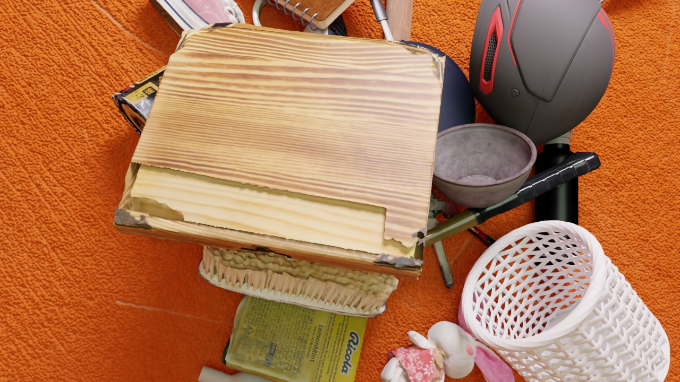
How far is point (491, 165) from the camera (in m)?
0.626
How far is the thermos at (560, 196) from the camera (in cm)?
75.2
